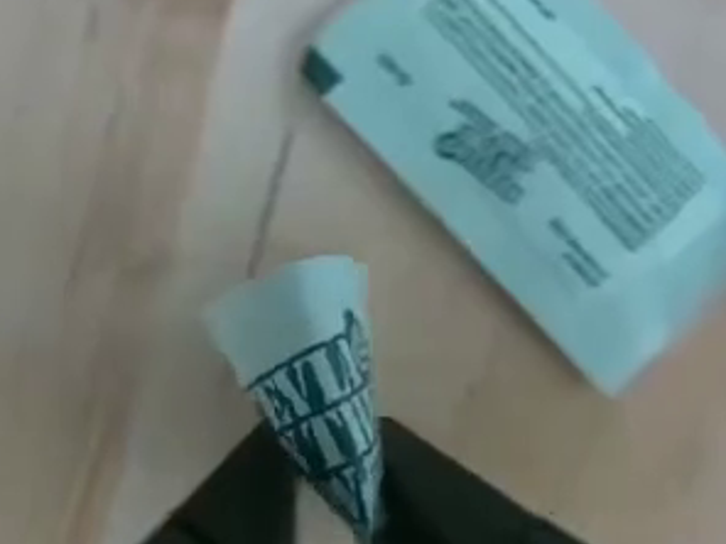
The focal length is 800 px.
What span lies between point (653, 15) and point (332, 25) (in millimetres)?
43

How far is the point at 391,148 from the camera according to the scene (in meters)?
0.112

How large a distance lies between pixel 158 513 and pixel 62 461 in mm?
15

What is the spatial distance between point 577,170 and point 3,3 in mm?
82

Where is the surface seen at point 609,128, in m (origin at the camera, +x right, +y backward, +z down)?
(0.033, -0.114, -0.019)

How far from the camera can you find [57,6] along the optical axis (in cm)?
10.9

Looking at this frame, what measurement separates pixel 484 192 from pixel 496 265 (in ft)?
0.033

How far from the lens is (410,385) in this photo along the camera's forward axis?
0.367 feet

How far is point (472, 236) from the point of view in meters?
0.113

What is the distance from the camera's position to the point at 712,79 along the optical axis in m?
0.116

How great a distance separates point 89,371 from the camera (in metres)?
0.108

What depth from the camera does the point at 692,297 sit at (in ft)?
0.377

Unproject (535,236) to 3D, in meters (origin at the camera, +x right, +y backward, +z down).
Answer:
(0.023, -0.113, -0.005)

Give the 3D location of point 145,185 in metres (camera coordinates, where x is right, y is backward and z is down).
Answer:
(-0.030, -0.109, -0.012)

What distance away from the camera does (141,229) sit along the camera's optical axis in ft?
0.359

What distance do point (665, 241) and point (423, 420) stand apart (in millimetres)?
41

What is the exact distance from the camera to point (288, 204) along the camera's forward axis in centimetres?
11.1

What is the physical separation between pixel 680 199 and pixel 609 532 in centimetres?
4.7
